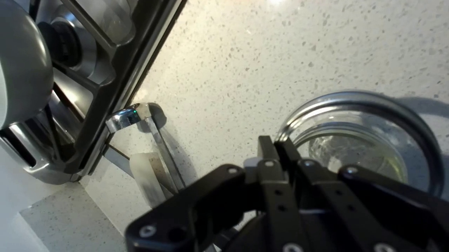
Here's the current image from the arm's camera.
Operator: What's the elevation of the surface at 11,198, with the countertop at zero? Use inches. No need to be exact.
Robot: roughly 4 in
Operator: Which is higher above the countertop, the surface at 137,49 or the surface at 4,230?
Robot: the surface at 4,230
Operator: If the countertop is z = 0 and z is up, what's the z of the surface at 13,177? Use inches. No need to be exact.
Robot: roughly 3 in
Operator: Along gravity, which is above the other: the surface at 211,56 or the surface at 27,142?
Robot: the surface at 27,142
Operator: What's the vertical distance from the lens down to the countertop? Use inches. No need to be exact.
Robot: roughly 10 in
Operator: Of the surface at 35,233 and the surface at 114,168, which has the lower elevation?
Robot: the surface at 114,168
